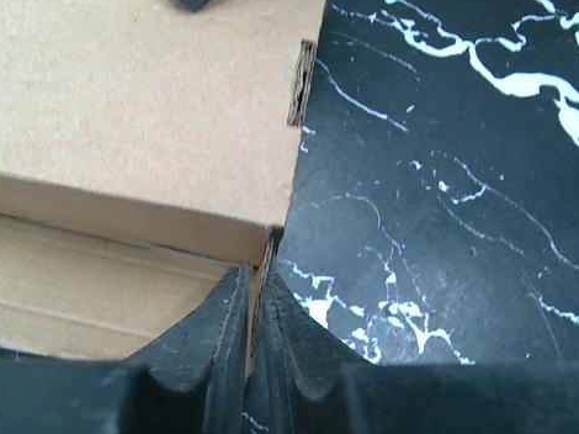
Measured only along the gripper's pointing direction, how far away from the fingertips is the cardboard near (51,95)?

Around 34 millimetres forward.

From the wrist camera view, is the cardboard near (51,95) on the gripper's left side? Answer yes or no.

yes

